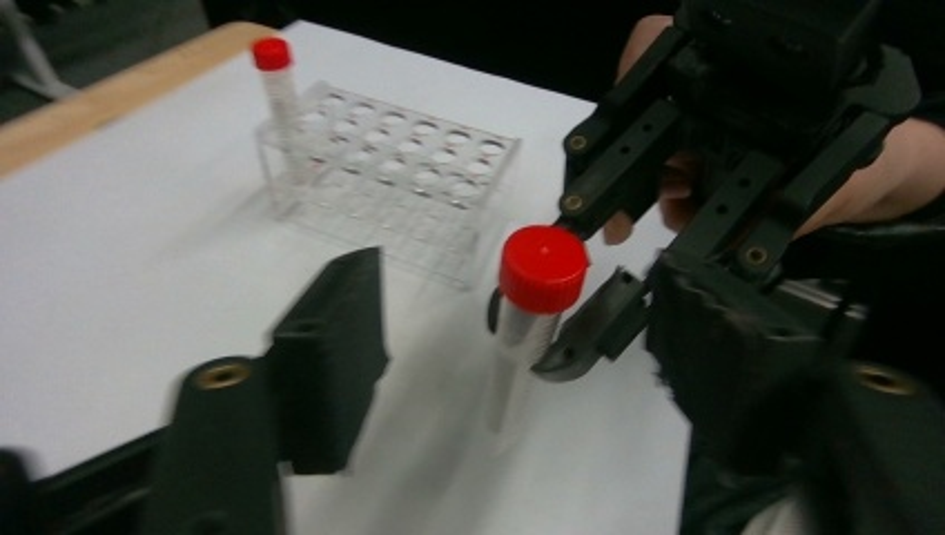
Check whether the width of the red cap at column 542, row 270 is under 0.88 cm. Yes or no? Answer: No.
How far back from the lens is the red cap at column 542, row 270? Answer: About 11.3 cm from the camera.
